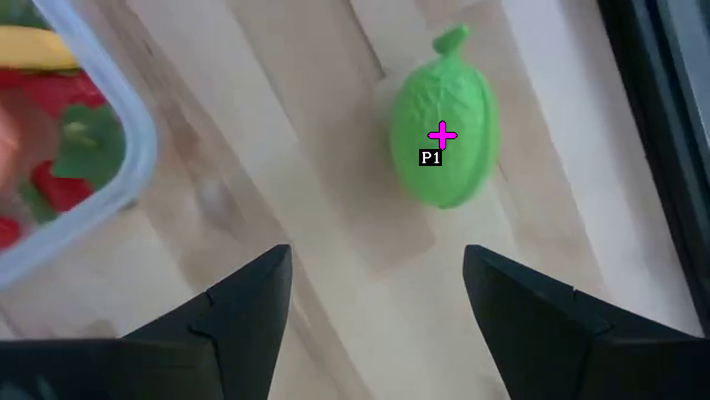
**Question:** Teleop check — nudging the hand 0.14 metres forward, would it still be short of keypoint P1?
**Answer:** no

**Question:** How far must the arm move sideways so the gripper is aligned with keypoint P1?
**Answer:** right: 0.027 metres

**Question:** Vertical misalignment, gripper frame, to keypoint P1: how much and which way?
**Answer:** up: 0.027 metres

